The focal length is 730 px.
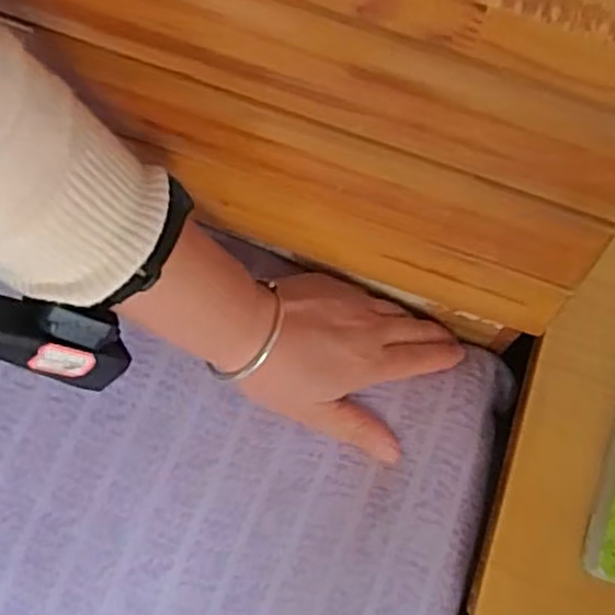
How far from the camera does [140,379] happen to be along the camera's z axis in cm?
43.5

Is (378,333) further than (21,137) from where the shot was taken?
Yes

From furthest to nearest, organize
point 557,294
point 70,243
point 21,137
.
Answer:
point 557,294 → point 70,243 → point 21,137

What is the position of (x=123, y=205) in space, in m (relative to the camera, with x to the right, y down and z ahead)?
(-0.078, -0.043, 0.327)

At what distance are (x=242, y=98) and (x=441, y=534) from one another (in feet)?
0.852

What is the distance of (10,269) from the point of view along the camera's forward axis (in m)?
0.331

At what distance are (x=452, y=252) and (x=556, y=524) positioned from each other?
168 mm

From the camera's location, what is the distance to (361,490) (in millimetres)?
425

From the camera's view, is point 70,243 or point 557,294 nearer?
point 70,243

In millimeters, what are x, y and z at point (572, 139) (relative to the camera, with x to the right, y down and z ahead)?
(102, -64, 279)

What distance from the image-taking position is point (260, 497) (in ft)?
1.377

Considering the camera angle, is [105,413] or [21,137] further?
[105,413]

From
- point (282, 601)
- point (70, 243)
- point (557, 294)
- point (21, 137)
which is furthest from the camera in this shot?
point (282, 601)

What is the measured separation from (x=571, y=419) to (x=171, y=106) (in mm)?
274

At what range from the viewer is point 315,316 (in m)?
0.414

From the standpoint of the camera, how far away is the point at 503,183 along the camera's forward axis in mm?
311

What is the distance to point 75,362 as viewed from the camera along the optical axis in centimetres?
35.8

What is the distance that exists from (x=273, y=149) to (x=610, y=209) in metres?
0.152

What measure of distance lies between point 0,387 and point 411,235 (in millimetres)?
253

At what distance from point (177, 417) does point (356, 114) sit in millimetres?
211

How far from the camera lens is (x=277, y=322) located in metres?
0.405

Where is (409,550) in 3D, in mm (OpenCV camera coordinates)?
(59, 141, 408)

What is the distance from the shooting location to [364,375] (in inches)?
16.45
